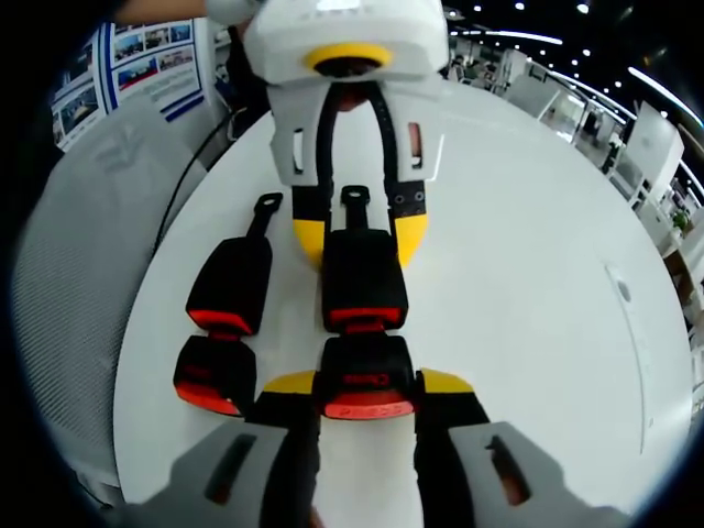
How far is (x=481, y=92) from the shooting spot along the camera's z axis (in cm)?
89.9

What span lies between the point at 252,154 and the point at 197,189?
100mm

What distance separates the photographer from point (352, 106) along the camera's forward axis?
0.389 ft

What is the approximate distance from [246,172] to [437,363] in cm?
30.6

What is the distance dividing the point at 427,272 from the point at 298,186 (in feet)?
0.37

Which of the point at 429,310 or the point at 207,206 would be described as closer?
the point at 429,310

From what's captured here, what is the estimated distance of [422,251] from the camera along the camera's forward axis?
189mm

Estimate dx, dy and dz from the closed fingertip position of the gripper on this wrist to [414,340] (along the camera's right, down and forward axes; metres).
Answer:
(0.032, -0.015, 0.020)

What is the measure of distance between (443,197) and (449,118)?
35.4 centimetres

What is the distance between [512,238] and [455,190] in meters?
0.09

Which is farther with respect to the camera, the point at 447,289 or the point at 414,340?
the point at 447,289

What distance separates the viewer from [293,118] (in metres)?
0.10

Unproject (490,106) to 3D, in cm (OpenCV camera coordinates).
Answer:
(52.0, -65.2, 64.8)

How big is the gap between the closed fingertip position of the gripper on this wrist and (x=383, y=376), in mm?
22

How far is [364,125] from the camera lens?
0.36m

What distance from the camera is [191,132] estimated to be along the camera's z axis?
1.25 m

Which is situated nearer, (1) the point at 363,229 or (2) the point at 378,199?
(1) the point at 363,229

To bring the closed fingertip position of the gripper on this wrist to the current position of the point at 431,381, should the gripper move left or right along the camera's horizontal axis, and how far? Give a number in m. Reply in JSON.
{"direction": "right", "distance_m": 0.028}

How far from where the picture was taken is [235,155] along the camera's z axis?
0.30 m

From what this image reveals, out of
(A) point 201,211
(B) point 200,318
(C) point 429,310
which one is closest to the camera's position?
(B) point 200,318

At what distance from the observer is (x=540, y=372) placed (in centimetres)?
12.5

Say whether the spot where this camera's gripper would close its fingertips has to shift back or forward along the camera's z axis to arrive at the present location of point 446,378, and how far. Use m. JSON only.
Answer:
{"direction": "back", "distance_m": 0.033}

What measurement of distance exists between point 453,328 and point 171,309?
22.8 cm

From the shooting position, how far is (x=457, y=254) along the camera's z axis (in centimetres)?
18.9

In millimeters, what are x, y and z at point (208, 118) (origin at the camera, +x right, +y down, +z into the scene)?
(-1274, -1277, 1337)

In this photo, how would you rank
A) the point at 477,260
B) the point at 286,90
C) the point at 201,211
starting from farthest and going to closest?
the point at 201,211 > the point at 477,260 > the point at 286,90

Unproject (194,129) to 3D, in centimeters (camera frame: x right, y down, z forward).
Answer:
(-132.7, -112.6, 125.2)
